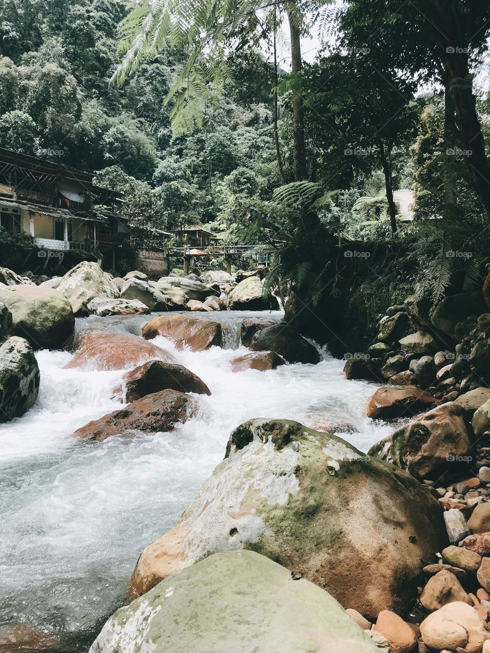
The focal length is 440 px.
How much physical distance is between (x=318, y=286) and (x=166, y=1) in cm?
827

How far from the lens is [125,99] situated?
4875cm

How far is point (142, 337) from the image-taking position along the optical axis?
37.0 ft

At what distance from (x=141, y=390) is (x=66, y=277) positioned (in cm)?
1195

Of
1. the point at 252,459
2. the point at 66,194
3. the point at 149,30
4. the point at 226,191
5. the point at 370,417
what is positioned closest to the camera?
the point at 149,30

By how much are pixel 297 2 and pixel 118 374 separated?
661 centimetres

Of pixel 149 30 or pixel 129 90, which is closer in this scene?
pixel 149 30

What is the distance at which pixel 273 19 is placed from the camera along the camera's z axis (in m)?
2.95

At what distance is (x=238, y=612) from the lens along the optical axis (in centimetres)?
175

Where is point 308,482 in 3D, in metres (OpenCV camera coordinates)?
(0.37, 0.92, 2.57)

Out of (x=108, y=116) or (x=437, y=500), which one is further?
(x=108, y=116)

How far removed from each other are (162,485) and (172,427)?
148cm

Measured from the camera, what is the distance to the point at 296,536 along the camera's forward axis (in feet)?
7.77

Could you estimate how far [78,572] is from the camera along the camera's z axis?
9.86ft

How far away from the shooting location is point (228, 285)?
25.6m

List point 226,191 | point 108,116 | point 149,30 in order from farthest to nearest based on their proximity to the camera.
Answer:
1. point 108,116
2. point 226,191
3. point 149,30

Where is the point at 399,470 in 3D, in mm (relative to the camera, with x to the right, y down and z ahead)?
(1013, 940, 2871)

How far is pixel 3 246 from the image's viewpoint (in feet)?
77.5

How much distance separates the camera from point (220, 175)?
44000 millimetres

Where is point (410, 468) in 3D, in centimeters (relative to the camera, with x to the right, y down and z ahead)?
(134, 115, 356)

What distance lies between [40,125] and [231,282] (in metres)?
21.6

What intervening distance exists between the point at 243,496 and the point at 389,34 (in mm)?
9955
